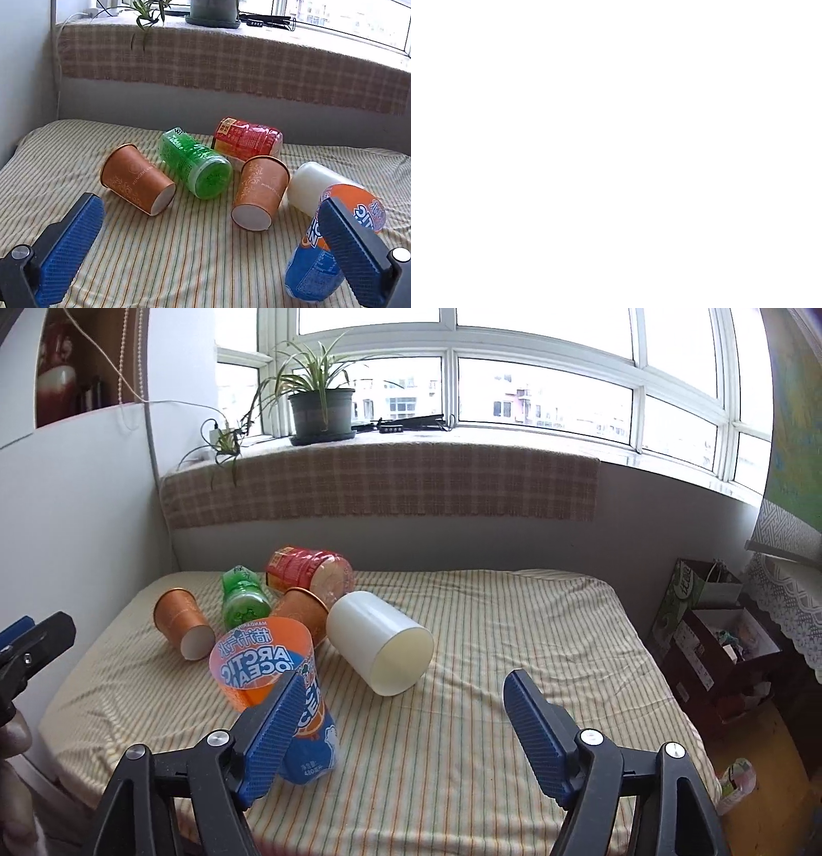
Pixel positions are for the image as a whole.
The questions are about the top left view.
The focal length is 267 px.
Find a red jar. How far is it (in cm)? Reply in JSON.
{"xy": [246, 138], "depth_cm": 38.6}
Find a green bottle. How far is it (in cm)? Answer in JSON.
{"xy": [196, 167], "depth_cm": 33.5}
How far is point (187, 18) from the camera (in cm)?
63.0
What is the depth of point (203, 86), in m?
0.585
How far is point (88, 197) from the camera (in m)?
0.098
